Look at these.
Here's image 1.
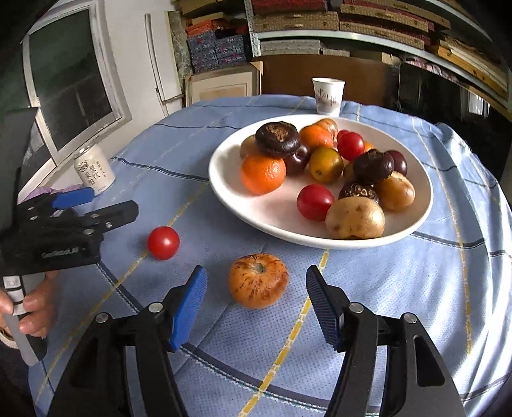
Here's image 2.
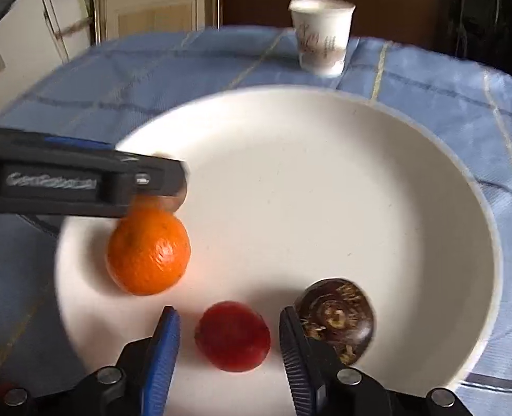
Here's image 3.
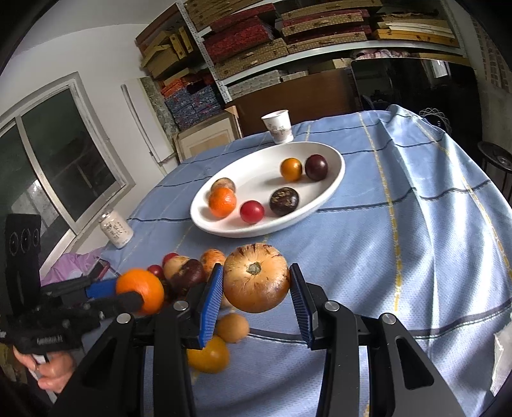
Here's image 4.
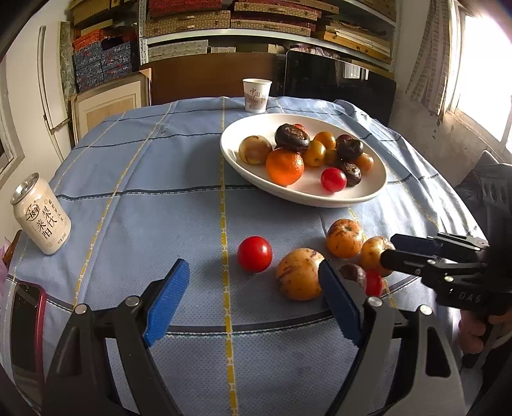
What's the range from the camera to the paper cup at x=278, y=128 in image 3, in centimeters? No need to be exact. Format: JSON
{"answer_cm": 48}

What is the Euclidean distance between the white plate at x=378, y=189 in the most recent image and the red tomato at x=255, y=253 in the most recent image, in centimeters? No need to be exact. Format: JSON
{"answer_cm": 19}

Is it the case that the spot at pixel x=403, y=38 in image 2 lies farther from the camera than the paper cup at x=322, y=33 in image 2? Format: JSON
{"answer": true}

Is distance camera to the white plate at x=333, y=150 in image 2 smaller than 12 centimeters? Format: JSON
{"answer": false}

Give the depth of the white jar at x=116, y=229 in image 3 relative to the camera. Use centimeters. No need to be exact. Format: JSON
{"answer_cm": 38}

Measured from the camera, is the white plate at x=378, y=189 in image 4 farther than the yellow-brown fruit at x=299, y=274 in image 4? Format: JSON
{"answer": true}

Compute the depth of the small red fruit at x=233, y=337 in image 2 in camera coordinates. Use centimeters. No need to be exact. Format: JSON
{"answer_cm": 12}

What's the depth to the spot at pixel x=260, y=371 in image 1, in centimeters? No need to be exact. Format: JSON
{"answer_cm": 10}

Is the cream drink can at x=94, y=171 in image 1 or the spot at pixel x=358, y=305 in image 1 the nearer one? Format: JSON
{"answer": "spot at pixel x=358, y=305 in image 1"}

